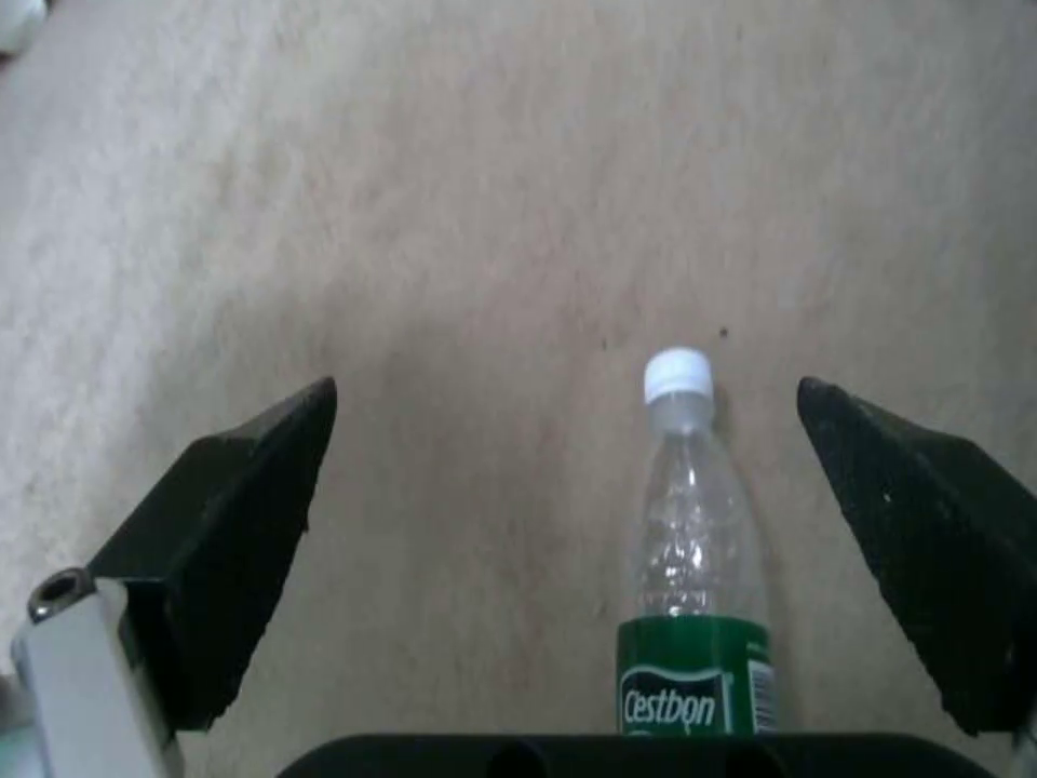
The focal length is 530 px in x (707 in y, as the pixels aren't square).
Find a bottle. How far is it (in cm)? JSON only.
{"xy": [692, 646], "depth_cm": 19.3}
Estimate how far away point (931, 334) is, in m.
0.24
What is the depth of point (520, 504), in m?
0.27
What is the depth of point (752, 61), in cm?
31.3
